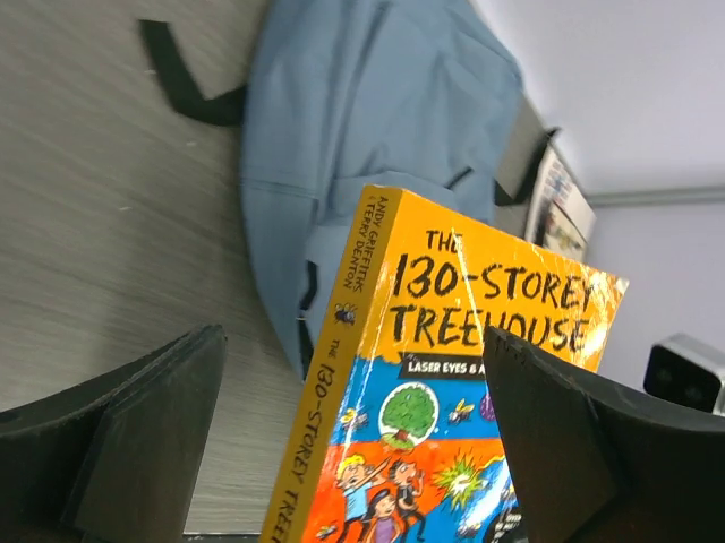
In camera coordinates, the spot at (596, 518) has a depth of 7.9 cm.
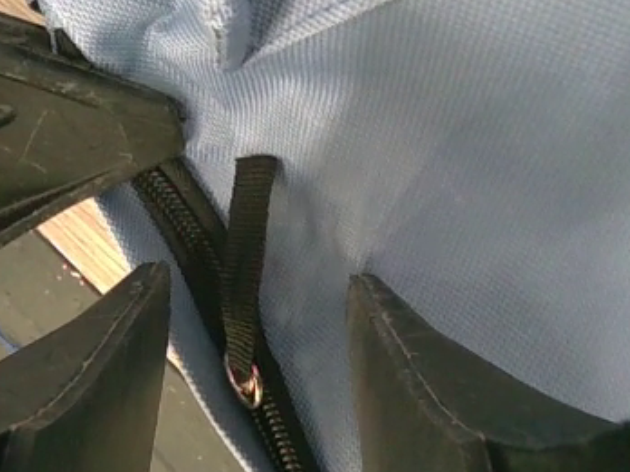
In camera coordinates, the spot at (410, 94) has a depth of 12.5 cm.
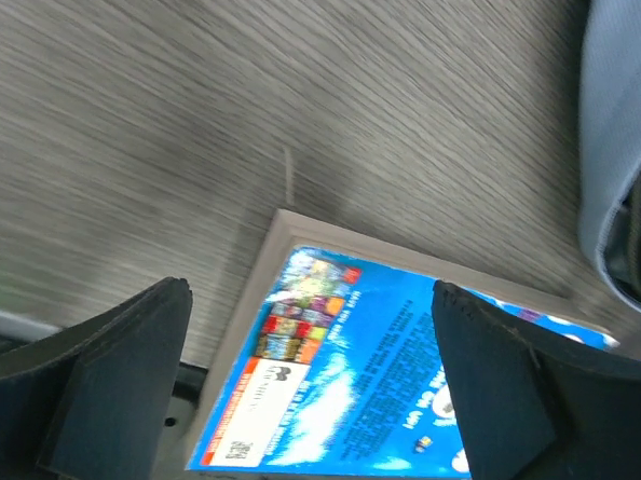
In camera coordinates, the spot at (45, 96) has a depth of 13.7 cm.
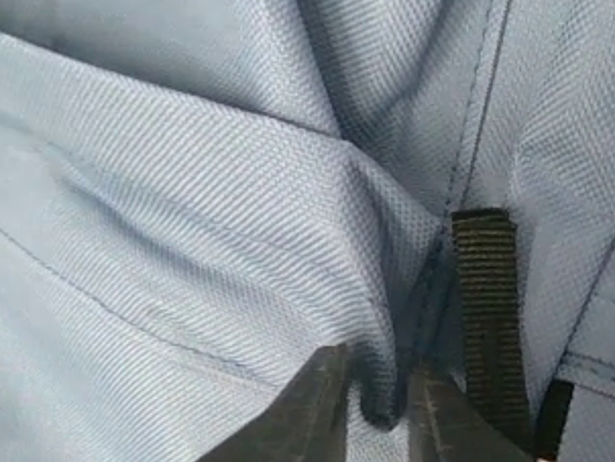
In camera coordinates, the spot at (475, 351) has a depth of 13.3 cm.
